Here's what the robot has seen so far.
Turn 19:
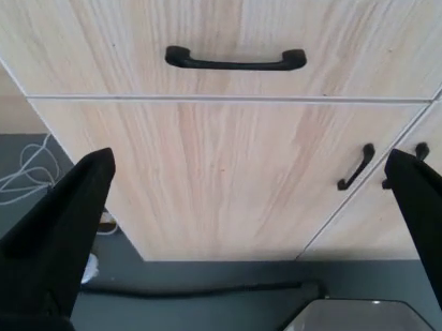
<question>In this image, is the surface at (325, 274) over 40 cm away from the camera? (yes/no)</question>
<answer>Yes</answer>
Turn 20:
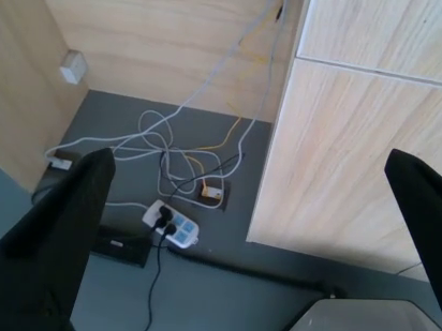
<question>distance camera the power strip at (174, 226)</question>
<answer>Looks like 99.8 cm.</answer>
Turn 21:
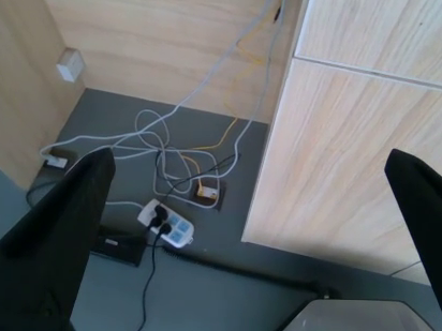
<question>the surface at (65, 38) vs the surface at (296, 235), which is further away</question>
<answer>the surface at (65, 38)</answer>
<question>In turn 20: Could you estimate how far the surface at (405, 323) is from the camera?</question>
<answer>Approximately 73.5 cm.</answer>
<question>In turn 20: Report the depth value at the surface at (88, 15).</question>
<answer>Roughly 96.3 cm from the viewpoint.</answer>
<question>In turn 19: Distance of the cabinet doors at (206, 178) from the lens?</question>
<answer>Somewhere near 52.1 cm.</answer>
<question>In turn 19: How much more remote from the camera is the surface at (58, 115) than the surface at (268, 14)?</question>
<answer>That's about 11.2 cm.</answer>
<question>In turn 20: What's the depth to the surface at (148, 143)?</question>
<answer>The depth is 112.8 cm.</answer>
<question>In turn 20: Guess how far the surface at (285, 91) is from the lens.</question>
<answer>Somewhere near 45.0 cm.</answer>
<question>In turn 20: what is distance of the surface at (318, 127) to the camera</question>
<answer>The surface at (318, 127) sits about 49.4 cm away.</answer>
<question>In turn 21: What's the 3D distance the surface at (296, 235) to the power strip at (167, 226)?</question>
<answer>Just about 36.2 cm.</answer>
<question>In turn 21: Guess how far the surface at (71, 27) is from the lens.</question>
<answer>It's about 101.6 cm away.</answer>
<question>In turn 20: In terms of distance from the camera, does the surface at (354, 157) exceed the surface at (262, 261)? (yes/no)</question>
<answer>No</answer>
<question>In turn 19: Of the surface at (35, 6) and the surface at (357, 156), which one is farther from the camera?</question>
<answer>Farther: the surface at (357, 156)</answer>
